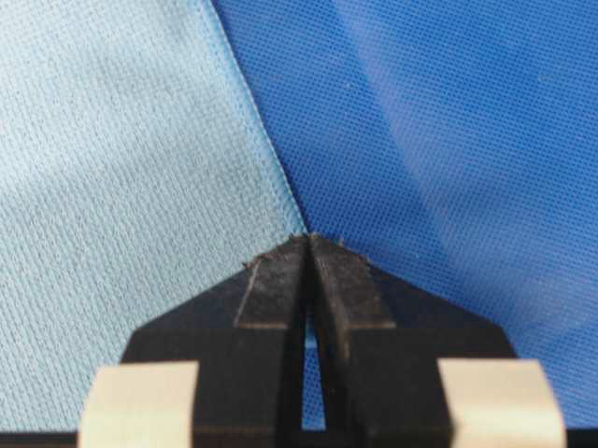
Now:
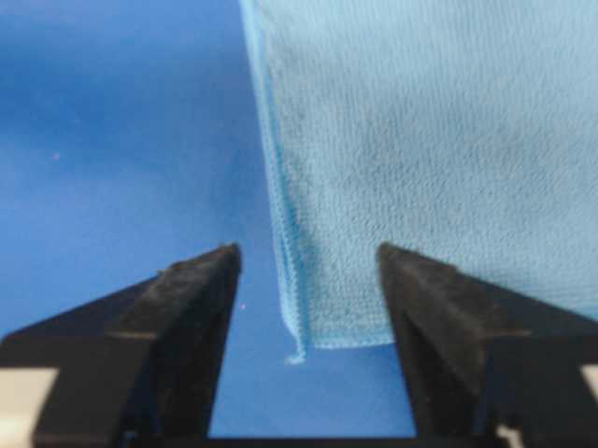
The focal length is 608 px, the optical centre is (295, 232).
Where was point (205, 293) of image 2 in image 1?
on the gripper
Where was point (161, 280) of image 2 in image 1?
on the gripper
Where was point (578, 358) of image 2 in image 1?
on the gripper
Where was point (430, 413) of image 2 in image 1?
on the gripper
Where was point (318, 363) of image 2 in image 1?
out of view
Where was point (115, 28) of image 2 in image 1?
out of view
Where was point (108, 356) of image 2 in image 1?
on the gripper
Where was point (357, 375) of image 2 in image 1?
out of view
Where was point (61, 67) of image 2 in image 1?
out of view
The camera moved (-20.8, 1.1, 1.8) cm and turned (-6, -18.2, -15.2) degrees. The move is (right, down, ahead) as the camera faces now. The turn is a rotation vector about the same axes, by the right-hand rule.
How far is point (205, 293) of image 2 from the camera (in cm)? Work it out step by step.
Match in image 1: it moves with the camera, so can't triangulate
Estimated depth ≈ 11.7 cm
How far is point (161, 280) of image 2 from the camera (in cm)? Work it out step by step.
Match in image 1: it moves with the camera, so can't triangulate
Estimated depth ≈ 11.4 cm
